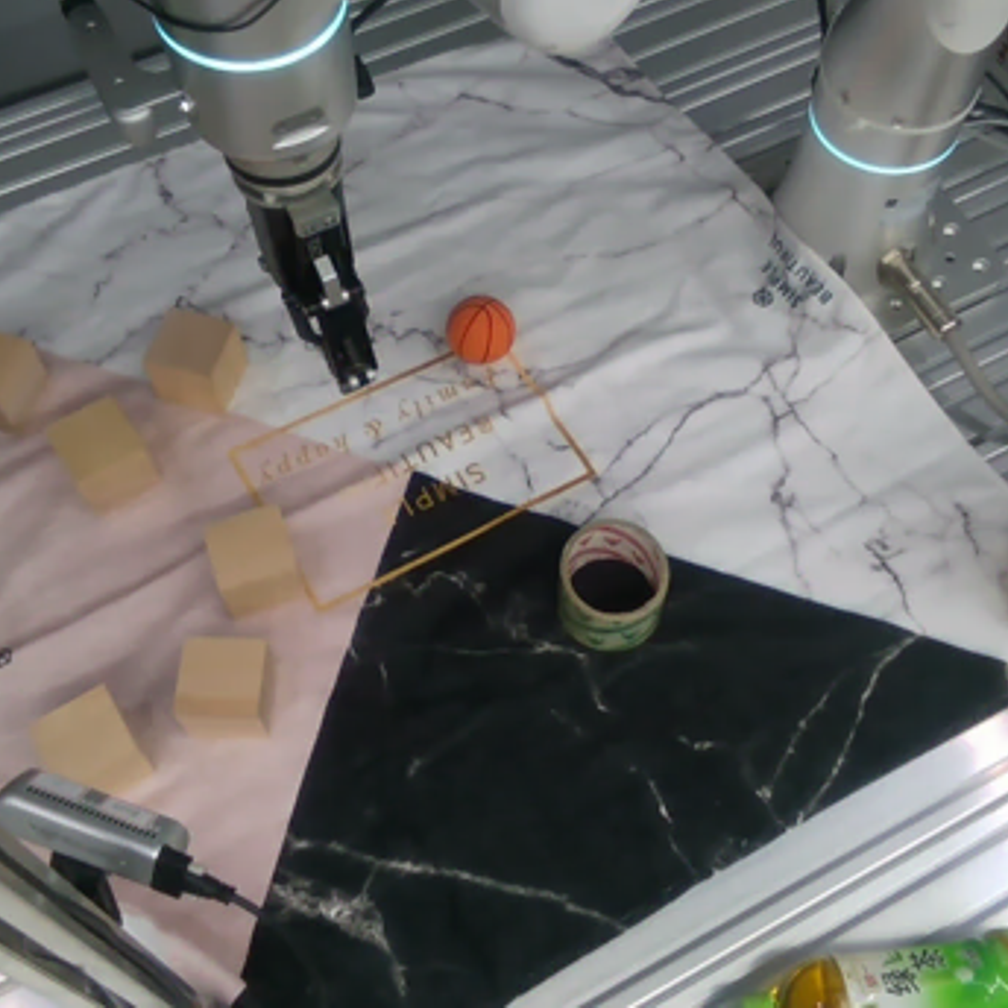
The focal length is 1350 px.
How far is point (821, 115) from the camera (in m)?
1.08
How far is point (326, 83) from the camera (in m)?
0.72
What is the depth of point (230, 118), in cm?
71.8
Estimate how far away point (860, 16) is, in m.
0.99
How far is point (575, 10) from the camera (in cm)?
63.6
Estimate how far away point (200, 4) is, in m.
0.65
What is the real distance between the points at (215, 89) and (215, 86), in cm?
0.2
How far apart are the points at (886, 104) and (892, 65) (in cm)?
3.5
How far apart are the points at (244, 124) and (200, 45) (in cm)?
5.5
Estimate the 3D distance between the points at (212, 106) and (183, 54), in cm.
3.4
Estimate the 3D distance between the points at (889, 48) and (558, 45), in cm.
42.1
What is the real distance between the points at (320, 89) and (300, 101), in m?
0.01
